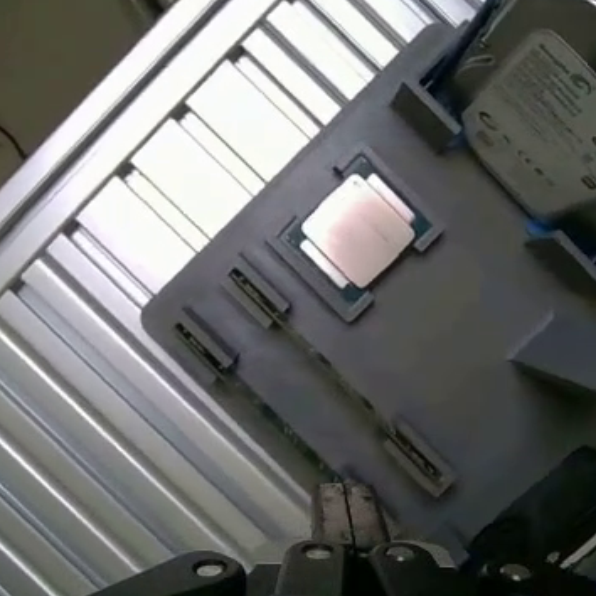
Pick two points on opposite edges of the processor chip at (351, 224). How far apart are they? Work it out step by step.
True size ≈ 4.2 cm
Endpoints: (326, 199), (390, 263)
Size in pixels = sqrt((390 - 326)^2 + (263 - 199)^2) = 91 px
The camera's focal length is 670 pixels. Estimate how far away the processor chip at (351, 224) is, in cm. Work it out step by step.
Depth = focal length * true size / size in pixels = 670 * 4.2 / 91 = 30.9 cm
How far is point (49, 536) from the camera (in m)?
0.34
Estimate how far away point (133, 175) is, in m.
0.33
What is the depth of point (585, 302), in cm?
32.1
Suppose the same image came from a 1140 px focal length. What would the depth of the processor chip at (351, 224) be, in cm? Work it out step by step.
Depth = focal length * true size / size in pixels = 1140 * 4.2 / 91 = 52.6 cm
